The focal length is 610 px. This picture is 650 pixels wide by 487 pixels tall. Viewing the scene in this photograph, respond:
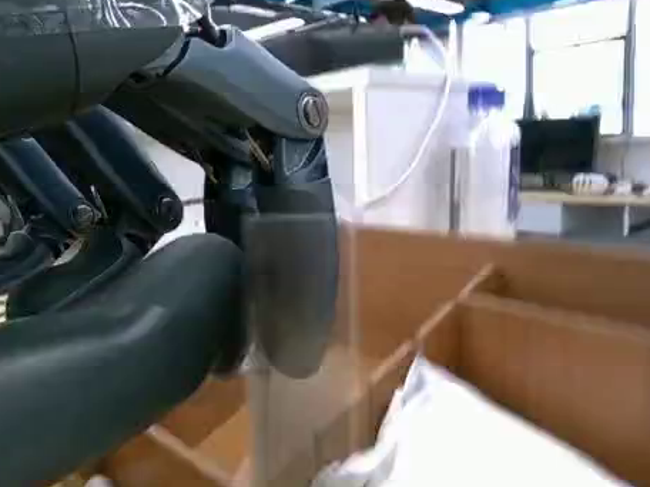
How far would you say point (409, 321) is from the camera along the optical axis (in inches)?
9.43

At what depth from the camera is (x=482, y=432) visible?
15.6 centimetres

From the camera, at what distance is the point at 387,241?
0.25 meters

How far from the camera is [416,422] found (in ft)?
0.54

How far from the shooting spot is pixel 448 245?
22.6cm

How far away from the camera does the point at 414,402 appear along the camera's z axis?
0.17m

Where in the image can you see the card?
(292, 459)

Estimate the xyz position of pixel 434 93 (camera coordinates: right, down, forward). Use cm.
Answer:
(8.6, -12.1, 49.8)

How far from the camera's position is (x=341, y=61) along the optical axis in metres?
0.53

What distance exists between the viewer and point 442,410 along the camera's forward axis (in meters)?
0.17

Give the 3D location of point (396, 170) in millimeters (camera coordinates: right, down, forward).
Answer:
(56, -59, 493)
